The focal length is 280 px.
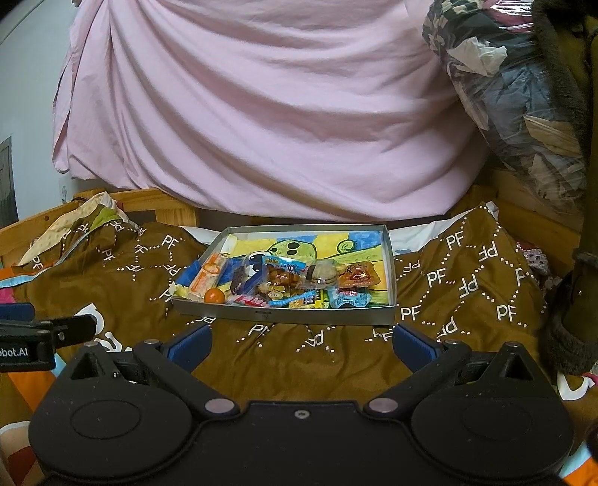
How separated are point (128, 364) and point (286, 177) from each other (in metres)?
0.520

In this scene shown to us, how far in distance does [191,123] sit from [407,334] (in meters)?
0.604

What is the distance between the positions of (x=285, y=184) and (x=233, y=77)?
0.914ft

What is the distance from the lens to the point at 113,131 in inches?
22.73

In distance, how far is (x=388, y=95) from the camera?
533 millimetres

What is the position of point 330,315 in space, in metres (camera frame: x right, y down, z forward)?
(0.039, 0.079, 0.375)

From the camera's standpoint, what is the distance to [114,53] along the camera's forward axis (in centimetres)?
48.6

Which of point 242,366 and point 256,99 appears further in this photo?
point 256,99

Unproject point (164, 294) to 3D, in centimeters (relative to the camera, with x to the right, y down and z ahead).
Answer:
(-24.3, 6.3, 44.6)

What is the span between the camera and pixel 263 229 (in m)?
0.615

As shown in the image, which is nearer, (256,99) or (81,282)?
(81,282)

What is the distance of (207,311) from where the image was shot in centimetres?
41.7

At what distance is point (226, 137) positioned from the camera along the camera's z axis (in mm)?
540

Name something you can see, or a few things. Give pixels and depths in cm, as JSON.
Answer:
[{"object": "shallow tray", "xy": [391, 262], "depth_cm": 44.8}, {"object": "brown blanket", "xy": [336, 359], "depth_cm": 32.6}]

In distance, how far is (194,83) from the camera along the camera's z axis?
53.1cm

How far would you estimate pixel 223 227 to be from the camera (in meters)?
0.658

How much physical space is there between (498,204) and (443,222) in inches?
6.07

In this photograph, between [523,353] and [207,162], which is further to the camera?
[207,162]
